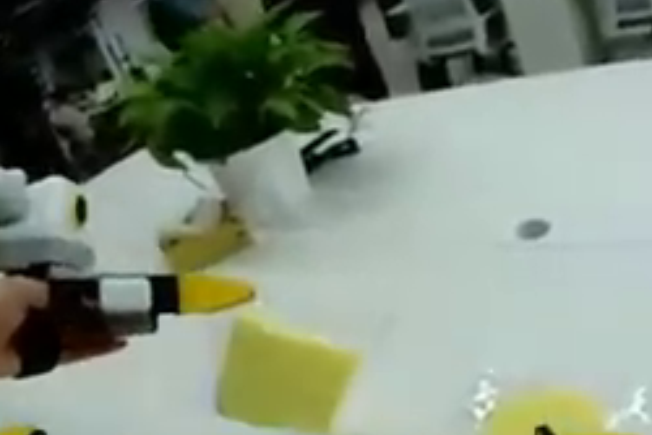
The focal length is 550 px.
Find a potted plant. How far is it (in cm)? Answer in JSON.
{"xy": [228, 100], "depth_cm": 74.6}
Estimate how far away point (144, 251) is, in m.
0.991
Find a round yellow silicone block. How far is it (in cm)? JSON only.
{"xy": [572, 412], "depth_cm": 28.6}
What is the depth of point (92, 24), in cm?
506.3
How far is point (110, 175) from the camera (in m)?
1.853
